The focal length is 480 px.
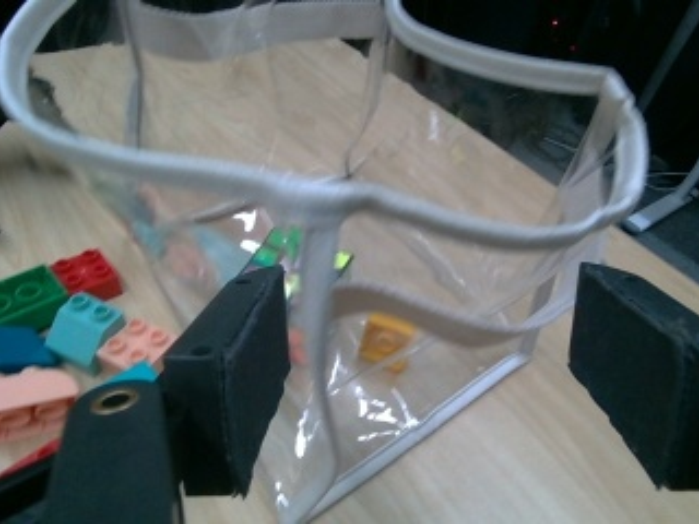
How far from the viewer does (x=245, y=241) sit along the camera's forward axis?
38.8cm

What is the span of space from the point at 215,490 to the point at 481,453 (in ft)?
0.833

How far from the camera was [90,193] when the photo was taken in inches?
15.76

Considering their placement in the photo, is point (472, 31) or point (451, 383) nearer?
point (451, 383)

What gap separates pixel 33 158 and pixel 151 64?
23.1 centimetres

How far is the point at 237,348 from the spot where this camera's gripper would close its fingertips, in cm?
5.4

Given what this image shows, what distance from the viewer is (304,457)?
0.274 meters

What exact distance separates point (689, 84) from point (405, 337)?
201.0 centimetres

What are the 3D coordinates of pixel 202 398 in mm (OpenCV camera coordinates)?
(-20, 19, 68)

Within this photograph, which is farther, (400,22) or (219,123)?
(219,123)

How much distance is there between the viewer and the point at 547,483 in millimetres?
279

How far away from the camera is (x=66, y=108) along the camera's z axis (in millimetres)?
479

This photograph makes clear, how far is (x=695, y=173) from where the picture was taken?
5.458 ft

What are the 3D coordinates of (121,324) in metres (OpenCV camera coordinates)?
(-0.135, 0.037, 0.295)

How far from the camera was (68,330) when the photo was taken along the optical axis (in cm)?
28.7

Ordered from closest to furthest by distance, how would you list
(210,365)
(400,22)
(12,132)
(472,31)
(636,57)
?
(210,365) < (400,22) < (12,132) < (472,31) < (636,57)

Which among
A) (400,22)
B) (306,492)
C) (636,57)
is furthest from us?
(636,57)

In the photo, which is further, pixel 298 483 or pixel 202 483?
pixel 298 483

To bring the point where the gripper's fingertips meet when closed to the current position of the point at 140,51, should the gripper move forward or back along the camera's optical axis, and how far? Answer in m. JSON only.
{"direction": "forward", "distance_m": 0.145}

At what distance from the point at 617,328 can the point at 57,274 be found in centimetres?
33.2

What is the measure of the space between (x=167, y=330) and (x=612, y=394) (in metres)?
0.293

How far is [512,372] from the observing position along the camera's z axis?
1.090 feet

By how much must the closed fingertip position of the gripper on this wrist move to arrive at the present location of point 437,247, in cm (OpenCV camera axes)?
(5.9, -1.9, 30.1)

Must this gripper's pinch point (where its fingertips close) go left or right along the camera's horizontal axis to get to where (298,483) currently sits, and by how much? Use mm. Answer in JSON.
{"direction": "left", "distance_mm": 46}

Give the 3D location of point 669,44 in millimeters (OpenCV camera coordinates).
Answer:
(1286, -876, 1796)

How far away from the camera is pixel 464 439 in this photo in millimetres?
292

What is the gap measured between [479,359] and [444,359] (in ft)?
0.087
